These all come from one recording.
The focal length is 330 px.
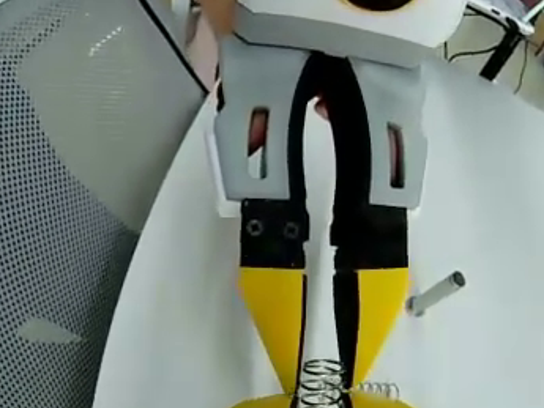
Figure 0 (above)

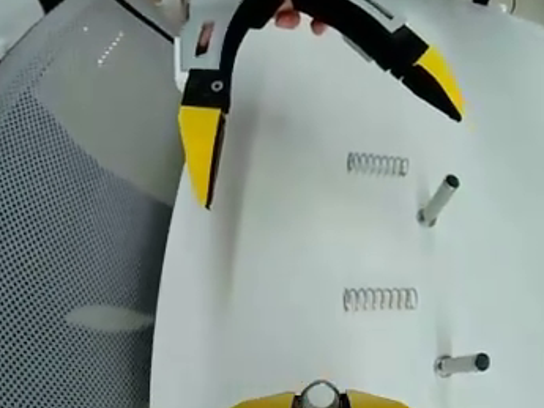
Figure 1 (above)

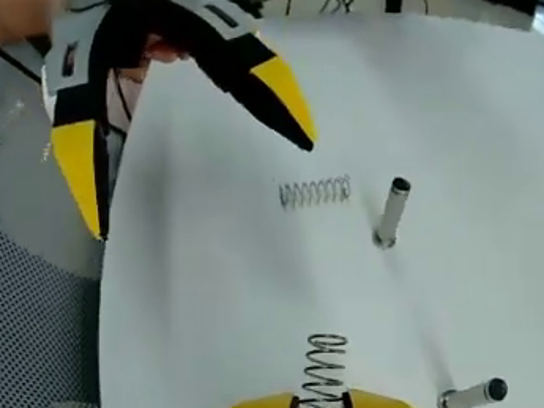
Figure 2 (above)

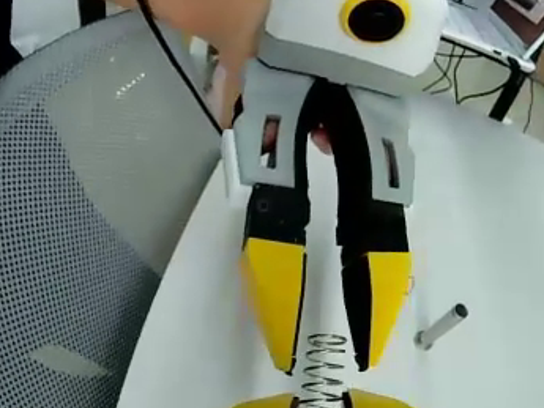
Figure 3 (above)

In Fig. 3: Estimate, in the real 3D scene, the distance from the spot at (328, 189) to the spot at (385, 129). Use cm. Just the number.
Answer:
18.3
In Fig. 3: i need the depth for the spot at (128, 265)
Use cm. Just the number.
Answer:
25.0
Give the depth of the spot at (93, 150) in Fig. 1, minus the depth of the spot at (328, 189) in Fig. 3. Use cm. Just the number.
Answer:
-8.9
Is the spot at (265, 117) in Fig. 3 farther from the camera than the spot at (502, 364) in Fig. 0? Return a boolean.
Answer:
False
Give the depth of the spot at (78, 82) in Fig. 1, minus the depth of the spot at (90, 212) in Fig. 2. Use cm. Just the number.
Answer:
11.5
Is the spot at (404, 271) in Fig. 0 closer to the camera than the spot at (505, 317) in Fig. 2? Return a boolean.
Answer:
True
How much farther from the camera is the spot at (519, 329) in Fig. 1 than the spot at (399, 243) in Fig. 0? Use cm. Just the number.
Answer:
8.6
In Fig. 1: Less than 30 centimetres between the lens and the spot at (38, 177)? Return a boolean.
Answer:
True
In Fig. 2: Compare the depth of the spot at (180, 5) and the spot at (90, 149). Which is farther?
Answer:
spot at (180, 5)
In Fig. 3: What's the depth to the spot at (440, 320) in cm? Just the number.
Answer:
19.8
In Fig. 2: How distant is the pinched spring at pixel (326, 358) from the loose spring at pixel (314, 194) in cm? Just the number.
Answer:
12.4
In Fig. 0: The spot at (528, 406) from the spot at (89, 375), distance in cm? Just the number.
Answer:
36.1
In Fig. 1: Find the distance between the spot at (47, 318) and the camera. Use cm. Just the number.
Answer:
18.4
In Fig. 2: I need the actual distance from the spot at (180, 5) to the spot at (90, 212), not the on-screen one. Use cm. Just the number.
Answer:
11.2
